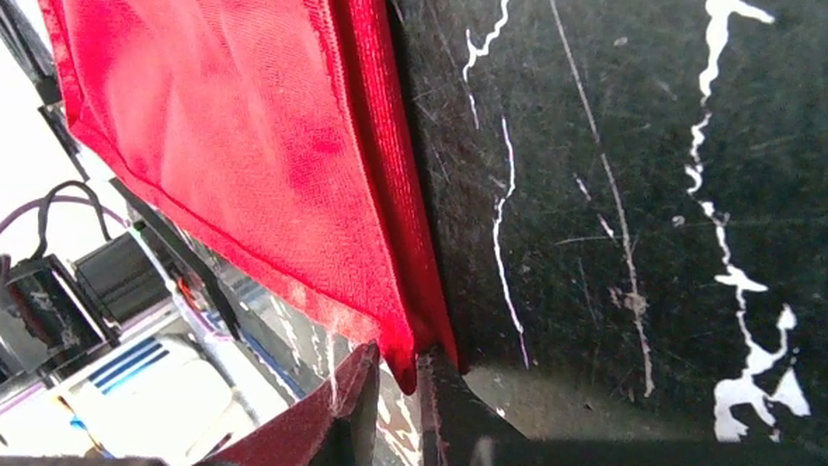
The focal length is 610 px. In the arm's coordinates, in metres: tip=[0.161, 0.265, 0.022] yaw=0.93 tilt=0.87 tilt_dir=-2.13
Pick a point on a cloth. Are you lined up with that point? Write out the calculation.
Cloth: at (221, 40)
Where the gripper would land if lowered straight down: (399, 354)
Gap right in the image ~ -0.069 m
Gap up in the image ~ 0.051 m
Image right, in the arm's axes = (cos(yaw), sin(yaw)) = (cos(0.93), sin(0.93)) = (0.598, 0.802)
Image up, in the arm's axes = (-sin(yaw), cos(yaw)) = (-0.802, 0.598)
Move = gap right * image right + gap up * image up = -0.069 * (0.598, 0.802) + 0.051 * (-0.802, 0.598) = (-0.082, -0.025) m
Target = tip + move = (0.161, 0.265) + (-0.082, -0.025) = (0.079, 0.240) m
Distance to move = sqrt((-0.082)**2 + (-0.025)**2) = 0.086 m
Lined up (within 0.02 m)? 0.086 >= 0.02, so no
